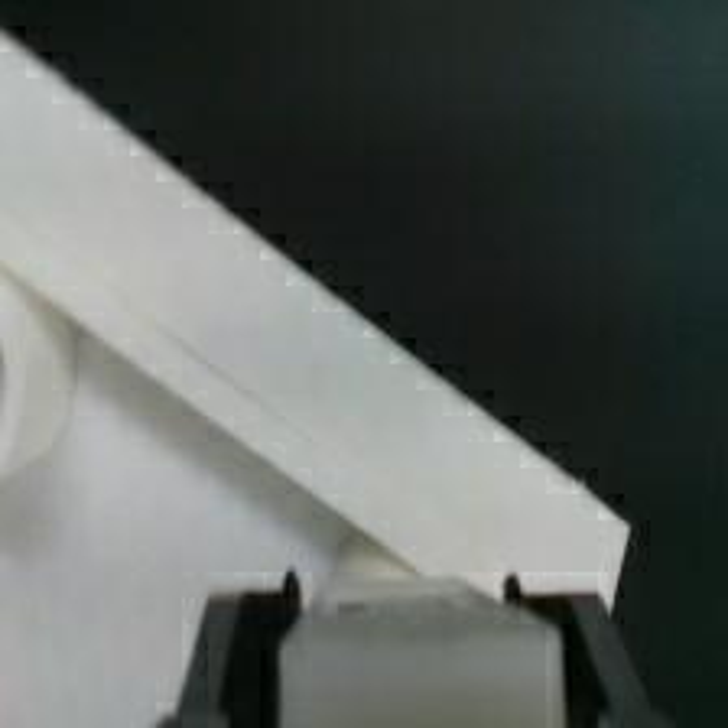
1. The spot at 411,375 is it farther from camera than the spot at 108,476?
No
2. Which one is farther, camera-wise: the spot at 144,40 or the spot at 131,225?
The spot at 144,40
